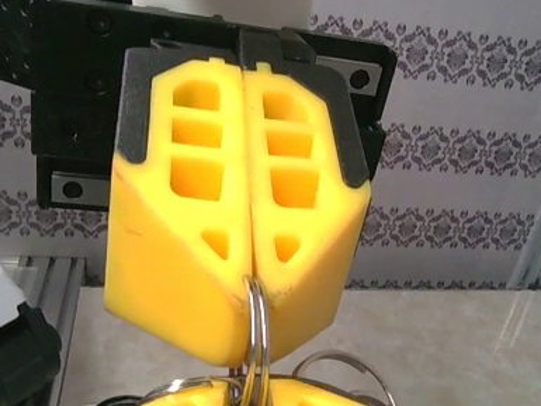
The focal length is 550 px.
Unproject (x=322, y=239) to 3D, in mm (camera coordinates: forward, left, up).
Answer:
(99, -9, -6)

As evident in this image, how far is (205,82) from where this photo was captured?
120 mm

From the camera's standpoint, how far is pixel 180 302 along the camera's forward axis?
0.096 m

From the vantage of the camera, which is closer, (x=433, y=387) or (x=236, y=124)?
(x=236, y=124)

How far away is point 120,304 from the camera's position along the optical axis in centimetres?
10.9

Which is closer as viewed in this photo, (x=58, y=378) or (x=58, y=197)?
(x=58, y=197)

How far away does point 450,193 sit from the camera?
2.819 ft

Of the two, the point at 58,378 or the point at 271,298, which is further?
the point at 58,378

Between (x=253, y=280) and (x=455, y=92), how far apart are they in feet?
2.476

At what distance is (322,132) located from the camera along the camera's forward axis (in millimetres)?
118

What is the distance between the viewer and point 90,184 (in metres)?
0.165

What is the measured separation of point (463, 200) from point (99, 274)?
0.565 m

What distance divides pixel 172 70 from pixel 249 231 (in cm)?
4.4

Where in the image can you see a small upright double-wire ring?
(256,326)

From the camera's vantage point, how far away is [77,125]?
15.0cm

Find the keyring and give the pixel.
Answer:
(339, 358)

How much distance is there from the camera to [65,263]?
767 millimetres

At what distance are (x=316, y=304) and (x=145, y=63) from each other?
0.063m

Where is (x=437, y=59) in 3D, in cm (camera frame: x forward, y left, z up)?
(75.0, -22.4, 19.3)
